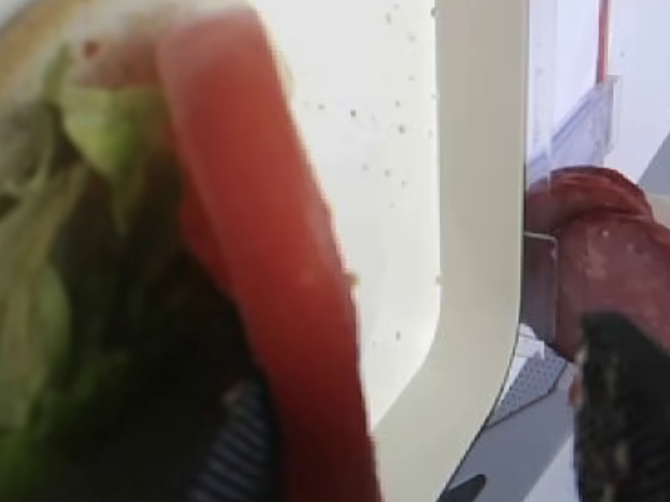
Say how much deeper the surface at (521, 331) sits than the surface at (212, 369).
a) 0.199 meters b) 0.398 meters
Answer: a
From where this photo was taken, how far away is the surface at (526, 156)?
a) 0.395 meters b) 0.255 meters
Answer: b
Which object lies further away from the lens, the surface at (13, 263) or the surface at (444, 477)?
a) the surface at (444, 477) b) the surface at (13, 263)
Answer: a
